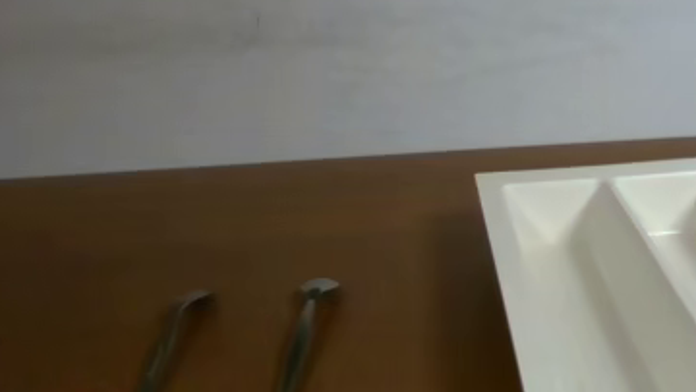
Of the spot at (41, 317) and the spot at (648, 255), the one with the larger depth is the spot at (41, 317).
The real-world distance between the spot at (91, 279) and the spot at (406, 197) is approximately 25 centimeters.
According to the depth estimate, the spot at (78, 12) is 60 centimeters from the camera.
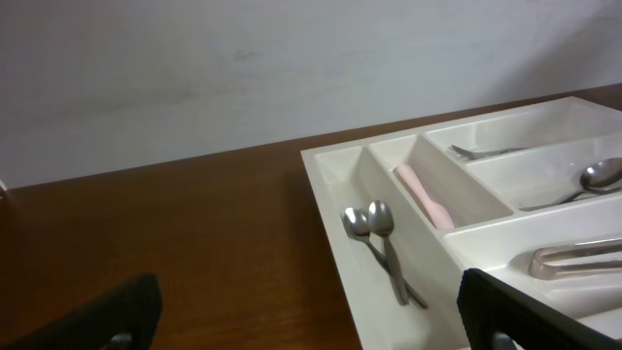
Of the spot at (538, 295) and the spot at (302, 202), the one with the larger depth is the spot at (302, 202).
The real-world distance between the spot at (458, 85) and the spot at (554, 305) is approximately 47 centimeters.
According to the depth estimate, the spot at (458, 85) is 61 centimeters from the camera.
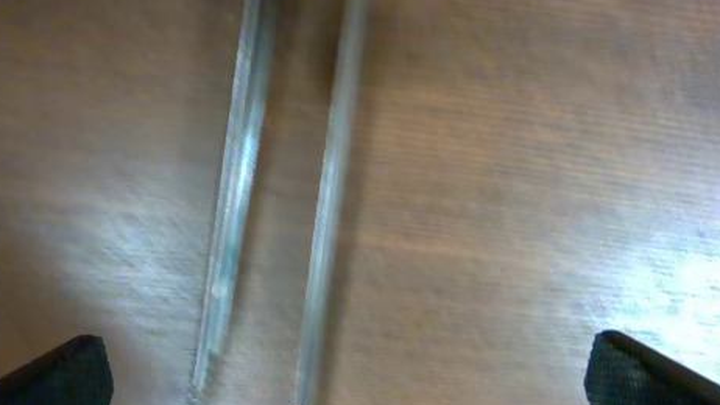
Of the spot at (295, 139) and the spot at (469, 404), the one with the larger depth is the spot at (469, 404).
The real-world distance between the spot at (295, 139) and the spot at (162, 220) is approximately 5 centimeters.
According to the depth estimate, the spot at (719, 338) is 16 centimeters from the camera.
